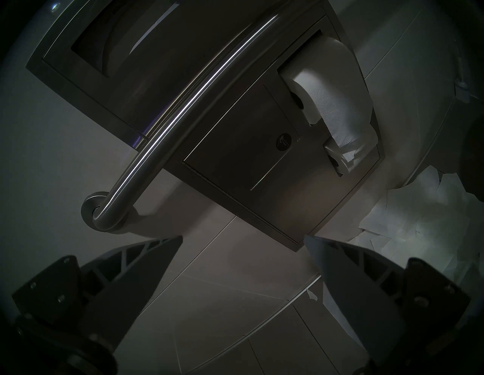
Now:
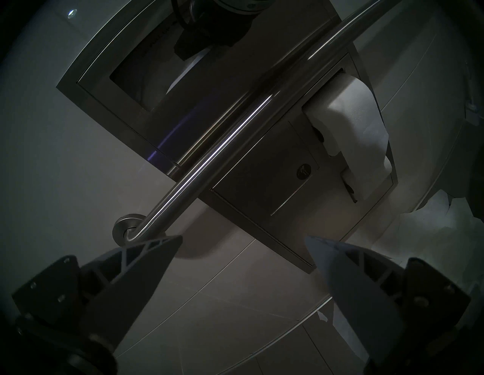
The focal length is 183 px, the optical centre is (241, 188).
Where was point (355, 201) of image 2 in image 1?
[340, 175]
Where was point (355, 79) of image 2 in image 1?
[335, 41]
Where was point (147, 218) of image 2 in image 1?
[109, 193]
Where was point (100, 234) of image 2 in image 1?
[69, 215]
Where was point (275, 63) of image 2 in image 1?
[246, 23]
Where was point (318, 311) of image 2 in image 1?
[308, 290]
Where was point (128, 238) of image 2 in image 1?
[94, 217]
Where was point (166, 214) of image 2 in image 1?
[129, 187]
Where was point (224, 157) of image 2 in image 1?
[188, 120]
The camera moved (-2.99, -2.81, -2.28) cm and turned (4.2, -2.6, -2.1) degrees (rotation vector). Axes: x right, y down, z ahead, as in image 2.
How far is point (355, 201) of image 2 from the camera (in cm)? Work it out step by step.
Same point in image 1: (340, 175)
Lens distortion: too large to triangulate
Depth ≈ 51.1 cm
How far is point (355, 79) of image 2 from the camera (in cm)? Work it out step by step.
Same point in image 1: (335, 41)
Lens distortion: too large to triangulate
Depth ≈ 30.9 cm
